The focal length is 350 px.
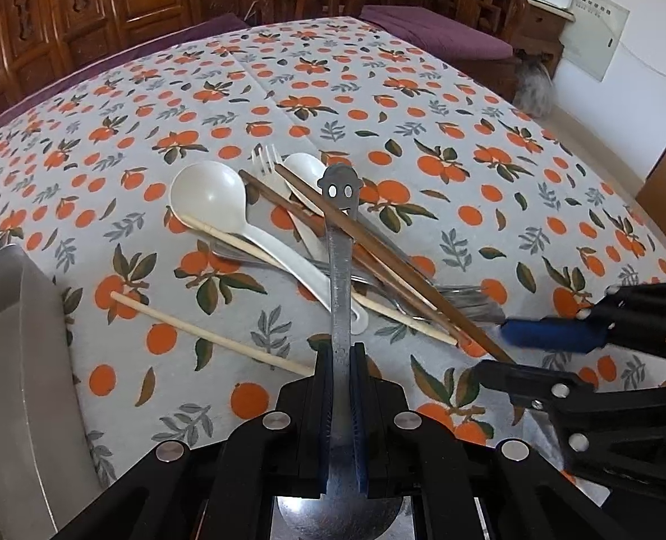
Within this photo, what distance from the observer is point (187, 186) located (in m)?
0.234

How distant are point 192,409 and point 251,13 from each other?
1.149 m

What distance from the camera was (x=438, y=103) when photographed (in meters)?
0.365

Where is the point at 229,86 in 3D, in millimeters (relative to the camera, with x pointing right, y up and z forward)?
(-130, 228, 373)

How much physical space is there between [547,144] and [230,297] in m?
0.387

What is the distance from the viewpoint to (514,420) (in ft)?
0.545

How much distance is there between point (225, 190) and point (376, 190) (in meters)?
0.116

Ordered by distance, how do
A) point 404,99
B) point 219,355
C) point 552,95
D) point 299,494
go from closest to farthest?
point 299,494
point 219,355
point 404,99
point 552,95

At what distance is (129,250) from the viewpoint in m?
0.225

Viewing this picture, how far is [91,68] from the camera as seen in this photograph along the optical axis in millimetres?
752

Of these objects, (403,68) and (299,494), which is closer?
(299,494)

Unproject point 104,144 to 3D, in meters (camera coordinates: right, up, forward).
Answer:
(-0.257, 0.139, 0.305)

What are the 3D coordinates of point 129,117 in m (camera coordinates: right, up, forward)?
(-0.248, 0.185, 0.337)

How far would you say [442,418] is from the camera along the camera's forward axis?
16.9 cm

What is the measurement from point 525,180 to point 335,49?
1.165ft

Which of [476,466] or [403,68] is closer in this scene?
[476,466]

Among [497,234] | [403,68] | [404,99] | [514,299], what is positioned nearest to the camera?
[514,299]

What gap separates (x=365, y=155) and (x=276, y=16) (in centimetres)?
75.9

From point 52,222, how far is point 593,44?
1.936 metres

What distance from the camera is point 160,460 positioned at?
63mm

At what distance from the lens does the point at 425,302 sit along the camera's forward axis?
0.196 metres

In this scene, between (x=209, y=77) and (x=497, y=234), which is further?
(x=209, y=77)

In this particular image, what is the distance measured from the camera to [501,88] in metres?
1.004
